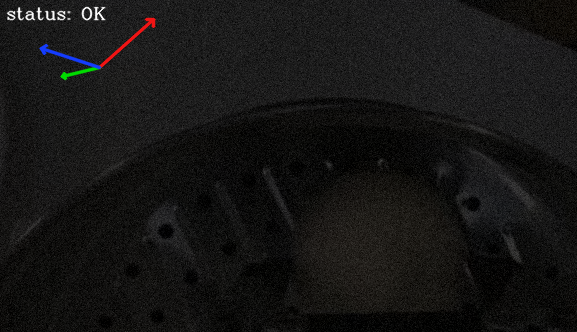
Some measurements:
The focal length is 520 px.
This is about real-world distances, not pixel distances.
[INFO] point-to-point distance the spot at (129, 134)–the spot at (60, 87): 5.8 cm.
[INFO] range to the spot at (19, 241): 17.6 cm.
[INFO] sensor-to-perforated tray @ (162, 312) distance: 26.1 cm.
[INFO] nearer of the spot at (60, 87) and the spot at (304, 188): The spot at (304, 188).
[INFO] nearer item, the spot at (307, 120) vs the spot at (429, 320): The spot at (429, 320).
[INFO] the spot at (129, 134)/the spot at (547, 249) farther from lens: The spot at (129, 134).
